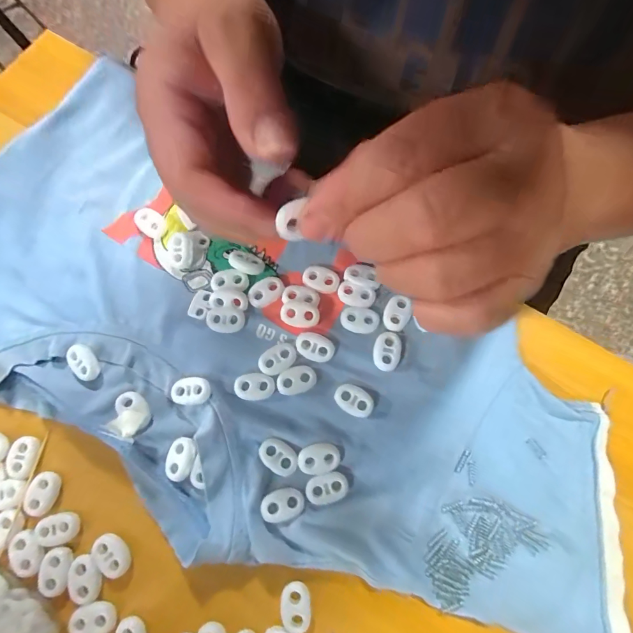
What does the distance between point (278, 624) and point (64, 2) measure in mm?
1532

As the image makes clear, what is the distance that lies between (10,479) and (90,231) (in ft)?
0.494

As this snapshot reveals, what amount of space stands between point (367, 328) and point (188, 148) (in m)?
0.126

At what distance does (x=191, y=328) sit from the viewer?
22.4cm

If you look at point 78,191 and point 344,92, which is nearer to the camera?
point 344,92

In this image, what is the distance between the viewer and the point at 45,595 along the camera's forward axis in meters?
0.185

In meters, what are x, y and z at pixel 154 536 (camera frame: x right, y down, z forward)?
(-0.087, 0.119, 0.198)

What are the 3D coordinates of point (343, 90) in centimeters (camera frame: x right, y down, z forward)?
(1.6, -13.2, 22.7)

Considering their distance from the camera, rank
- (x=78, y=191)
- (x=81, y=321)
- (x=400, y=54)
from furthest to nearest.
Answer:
(x=78, y=191) > (x=81, y=321) > (x=400, y=54)

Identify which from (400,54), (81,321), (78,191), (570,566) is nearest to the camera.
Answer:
(570,566)

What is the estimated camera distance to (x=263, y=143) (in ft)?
0.452

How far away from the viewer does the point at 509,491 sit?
0.617ft

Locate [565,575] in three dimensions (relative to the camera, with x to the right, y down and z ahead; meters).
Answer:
(0.124, 0.129, 0.177)

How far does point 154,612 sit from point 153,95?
23.6 cm

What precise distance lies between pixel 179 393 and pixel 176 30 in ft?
0.534

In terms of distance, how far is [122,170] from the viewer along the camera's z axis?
259mm

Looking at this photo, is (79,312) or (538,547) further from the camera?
(79,312)

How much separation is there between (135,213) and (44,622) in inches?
8.75

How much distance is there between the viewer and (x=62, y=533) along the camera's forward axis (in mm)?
193

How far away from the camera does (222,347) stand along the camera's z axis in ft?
0.727

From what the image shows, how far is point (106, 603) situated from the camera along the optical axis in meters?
0.185

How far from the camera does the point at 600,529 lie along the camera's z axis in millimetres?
180

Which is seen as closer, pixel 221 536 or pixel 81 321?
pixel 221 536
